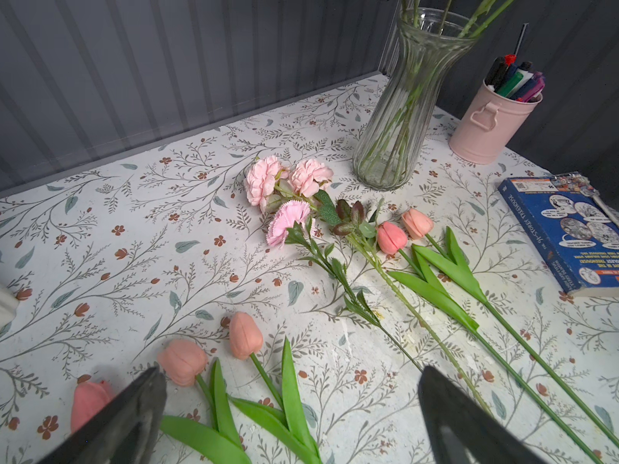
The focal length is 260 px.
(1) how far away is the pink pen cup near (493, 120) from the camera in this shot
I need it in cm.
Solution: 47.0 cm.
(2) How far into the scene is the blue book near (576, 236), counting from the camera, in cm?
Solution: 41.0 cm.
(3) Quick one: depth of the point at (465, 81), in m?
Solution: 0.641 m.
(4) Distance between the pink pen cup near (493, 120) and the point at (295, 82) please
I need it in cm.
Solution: 40.2 cm.
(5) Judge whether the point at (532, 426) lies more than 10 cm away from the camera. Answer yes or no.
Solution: Yes.
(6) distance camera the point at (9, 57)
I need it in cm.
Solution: 30.0 cm.
